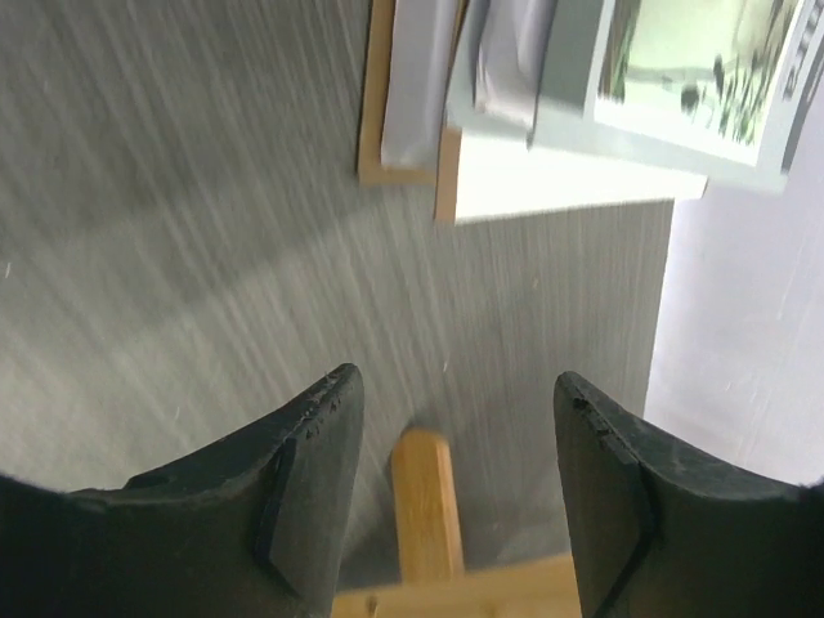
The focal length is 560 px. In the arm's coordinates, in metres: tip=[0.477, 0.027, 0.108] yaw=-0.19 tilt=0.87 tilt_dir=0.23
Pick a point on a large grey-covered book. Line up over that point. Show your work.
Large grey-covered book: pixel (680, 84)
Spot straight below the gripper: (285, 277)
Offset right in the image ≈ 0.108 m
Offset up in the image ≈ 0.062 m
Image right, in the arm's axes = (cos(yaw), sin(yaw)) = (cos(-0.19), sin(-0.19)) = (0.982, -0.189)
Image up, in the arm's axes = (-sin(yaw), cos(yaw)) = (0.189, 0.982)
Move = offset right × image right + offset up × image up = 0.108 × (0.982, -0.189) + 0.062 × (0.189, 0.982) = (0.118, 0.040) m
New position = tip + move = (0.477, 0.027) + (0.118, 0.040) = (0.595, 0.067) m
Length of the move = √(0.118² + 0.040²) = 0.125 m
Lined up to begin with (within 0.02 m)? 0.125 ≥ 0.02, so no
